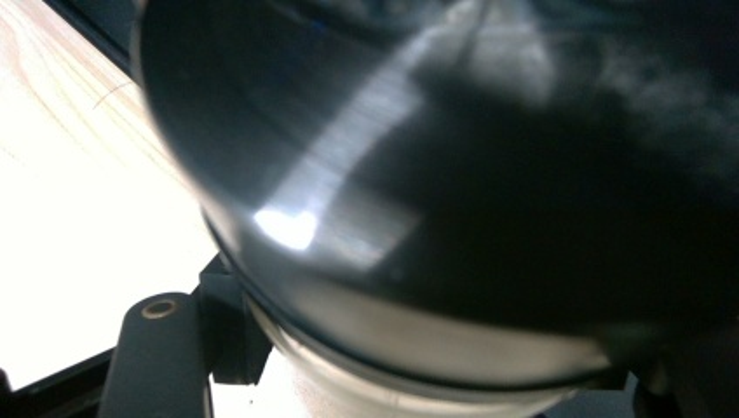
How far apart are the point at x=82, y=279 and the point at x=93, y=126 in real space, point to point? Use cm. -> around 10.1 cm
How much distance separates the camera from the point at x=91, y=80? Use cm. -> around 25.6 cm
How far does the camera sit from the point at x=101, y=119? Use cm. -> around 24.9 cm
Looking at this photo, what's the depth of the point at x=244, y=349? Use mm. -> around 74 mm
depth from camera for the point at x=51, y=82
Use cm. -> around 25.2 cm
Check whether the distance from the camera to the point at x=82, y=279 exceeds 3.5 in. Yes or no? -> yes
